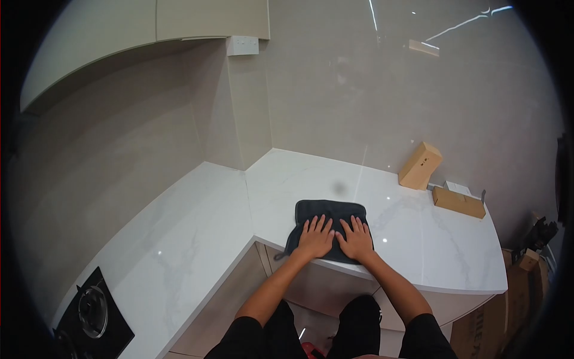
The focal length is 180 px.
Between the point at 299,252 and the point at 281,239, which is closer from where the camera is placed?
the point at 299,252

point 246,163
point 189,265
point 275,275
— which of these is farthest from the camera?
point 246,163

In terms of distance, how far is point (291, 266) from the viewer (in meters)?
0.43

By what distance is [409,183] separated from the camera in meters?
0.73

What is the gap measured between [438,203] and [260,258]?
32.29 inches

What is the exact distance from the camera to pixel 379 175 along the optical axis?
0.83 m

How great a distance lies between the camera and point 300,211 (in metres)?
0.67

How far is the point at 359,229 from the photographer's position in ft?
1.86

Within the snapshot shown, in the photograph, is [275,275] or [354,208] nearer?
[275,275]

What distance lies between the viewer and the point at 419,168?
0.67 meters

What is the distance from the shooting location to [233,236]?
586 mm

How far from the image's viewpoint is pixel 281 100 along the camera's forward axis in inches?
41.54

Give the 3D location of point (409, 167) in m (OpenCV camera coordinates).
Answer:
(0.566, -0.060, 0.721)

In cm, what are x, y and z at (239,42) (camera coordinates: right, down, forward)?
(-19.8, -55.7, 57.5)

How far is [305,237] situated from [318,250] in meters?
0.08

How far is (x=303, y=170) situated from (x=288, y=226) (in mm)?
356

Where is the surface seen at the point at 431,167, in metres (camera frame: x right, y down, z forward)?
(0.646, -0.056, 0.640)

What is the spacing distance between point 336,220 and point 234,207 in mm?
392

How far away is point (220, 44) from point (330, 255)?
87.9 centimetres

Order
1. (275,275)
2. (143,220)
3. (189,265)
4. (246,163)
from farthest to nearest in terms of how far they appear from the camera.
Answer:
1. (246,163)
2. (143,220)
3. (189,265)
4. (275,275)

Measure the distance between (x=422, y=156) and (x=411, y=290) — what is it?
0.58 metres

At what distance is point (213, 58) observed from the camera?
0.62 m
